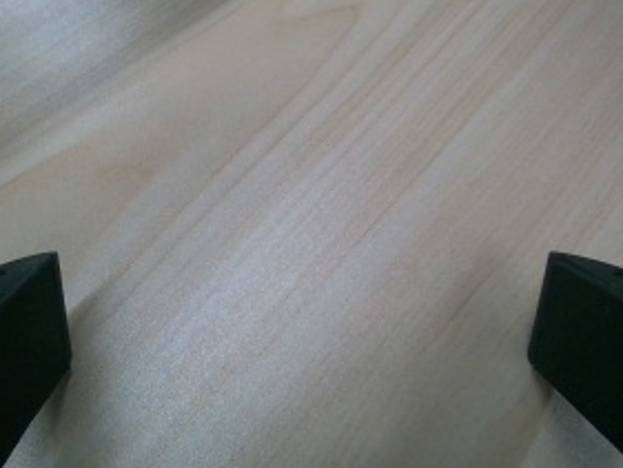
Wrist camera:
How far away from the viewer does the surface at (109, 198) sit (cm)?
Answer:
13.1
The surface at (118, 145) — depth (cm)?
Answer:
13.9
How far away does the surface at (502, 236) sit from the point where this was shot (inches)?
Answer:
5.4
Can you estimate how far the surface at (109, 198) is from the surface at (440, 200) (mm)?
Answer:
94
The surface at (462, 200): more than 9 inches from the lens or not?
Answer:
no
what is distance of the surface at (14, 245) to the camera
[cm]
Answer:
12.3
